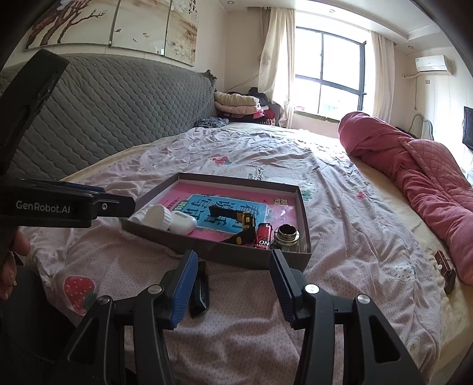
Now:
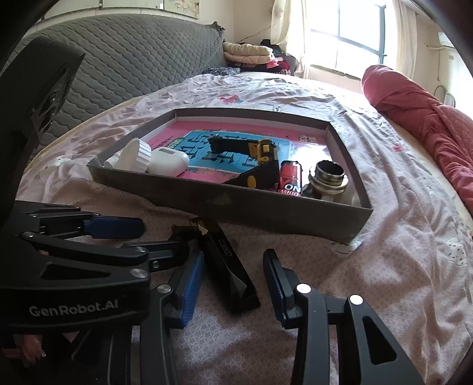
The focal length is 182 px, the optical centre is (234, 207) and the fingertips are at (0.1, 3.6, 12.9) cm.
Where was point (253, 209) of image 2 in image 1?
[239, 256]
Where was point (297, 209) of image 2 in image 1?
[264, 256]
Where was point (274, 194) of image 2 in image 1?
[251, 248]
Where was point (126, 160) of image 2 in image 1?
[152, 219]
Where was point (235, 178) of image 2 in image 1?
[228, 238]
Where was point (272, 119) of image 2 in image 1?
[254, 186]
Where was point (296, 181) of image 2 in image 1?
[267, 238]
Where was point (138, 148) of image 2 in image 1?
[163, 213]
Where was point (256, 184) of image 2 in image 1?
[241, 241]
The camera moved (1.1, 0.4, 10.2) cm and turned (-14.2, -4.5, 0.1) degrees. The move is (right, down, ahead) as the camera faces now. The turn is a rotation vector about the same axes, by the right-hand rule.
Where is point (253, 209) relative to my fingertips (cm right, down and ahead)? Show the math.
Match in image 1: (239, 256)
Lens distortion: small
With the camera's turn undone = (239, 256) rotated by (14.2, 4.5, -0.1) degrees = (253, 210)
Shift in y = 210 - 209 = 1 px, too small to triangulate
Depth by eye ≈ 13.2 cm
Right of the camera = (x - centre x) · depth / focal length = (253 - 234) · 13.2 / 182 = 1.4 cm
Down from the camera = (y - centre y) · depth / focal length = (209 - 207) · 13.2 / 182 = 0.1 cm
From the fingertips = (right, down, depth) - fingertips = (1.4, 0.1, 13.2) - (0.1, 3.6, 12.9) = (1.3, -3.5, 0.3) cm
Between the fingers? no
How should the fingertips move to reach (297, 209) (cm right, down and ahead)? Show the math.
Match in image 1: (264, 256)
Lens distortion: too large to triangulate
Depth by eye ≈ 12.0 cm
Right of the camera ≈ 4.3 cm
Down from the camera ≈ 0.2 cm
From the fingertips = (right, down, depth) - fingertips = (4.3, 0.2, 12.0) - (0.1, 3.6, 12.9) = (4.2, -3.4, -0.9) cm
Between the fingers? no
